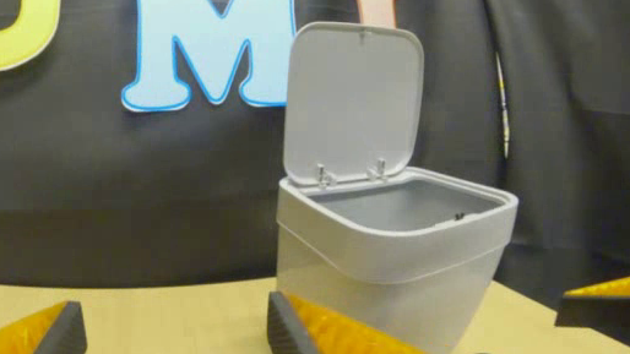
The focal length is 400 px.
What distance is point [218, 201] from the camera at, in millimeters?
Point [218, 201] is at a depth of 749 mm.
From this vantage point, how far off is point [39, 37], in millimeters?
From the viewpoint of this photo, point [39, 37] is 541 mm away.
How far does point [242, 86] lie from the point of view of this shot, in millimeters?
The z-distance from the camera to point [242, 86] is 746 mm.
